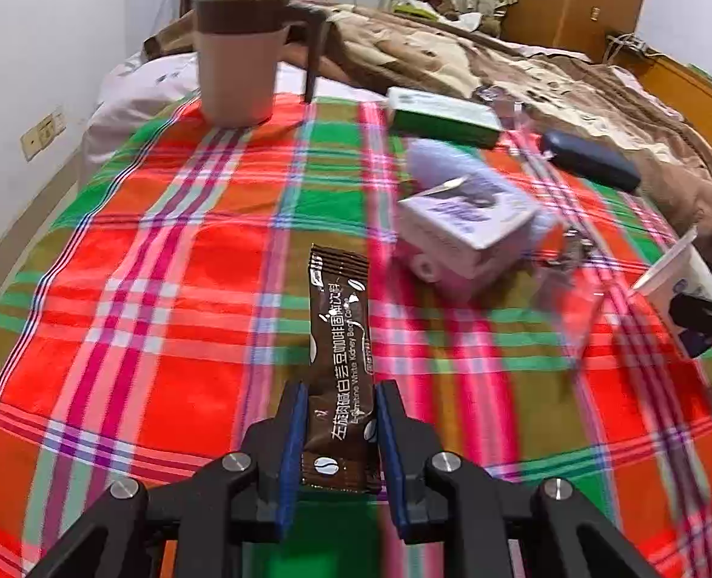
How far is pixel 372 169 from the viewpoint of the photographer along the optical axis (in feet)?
0.88

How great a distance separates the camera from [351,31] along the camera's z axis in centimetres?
84.1

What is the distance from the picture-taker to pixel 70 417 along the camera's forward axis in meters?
0.11

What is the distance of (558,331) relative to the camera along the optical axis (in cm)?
18.3

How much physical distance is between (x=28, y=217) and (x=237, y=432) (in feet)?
4.07

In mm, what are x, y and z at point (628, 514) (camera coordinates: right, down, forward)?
(128, 104, 114)

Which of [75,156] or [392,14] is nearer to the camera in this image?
[75,156]

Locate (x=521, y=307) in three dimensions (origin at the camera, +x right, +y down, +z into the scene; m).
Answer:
(0.091, 0.010, 0.191)

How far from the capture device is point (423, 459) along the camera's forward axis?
0.08 m

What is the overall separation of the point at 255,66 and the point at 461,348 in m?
0.27

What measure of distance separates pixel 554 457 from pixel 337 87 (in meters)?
0.64

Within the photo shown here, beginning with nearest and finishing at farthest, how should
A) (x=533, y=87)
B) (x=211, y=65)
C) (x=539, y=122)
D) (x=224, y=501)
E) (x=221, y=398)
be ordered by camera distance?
(x=224, y=501) → (x=221, y=398) → (x=211, y=65) → (x=539, y=122) → (x=533, y=87)

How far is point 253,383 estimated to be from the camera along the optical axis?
144 mm

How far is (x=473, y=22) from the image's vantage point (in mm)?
1870

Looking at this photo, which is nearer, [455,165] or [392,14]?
[455,165]

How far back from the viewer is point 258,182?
0.24 m

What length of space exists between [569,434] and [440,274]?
10.1cm

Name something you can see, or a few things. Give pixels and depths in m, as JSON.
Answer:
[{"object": "brown lidded mug", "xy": [242, 51], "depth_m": 0.249}, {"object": "brown coffee sachet", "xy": [339, 355], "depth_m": 0.124}, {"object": "green box", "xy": [439, 115], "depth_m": 0.316}, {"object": "plaid tablecloth", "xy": [153, 294], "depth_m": 0.163}]
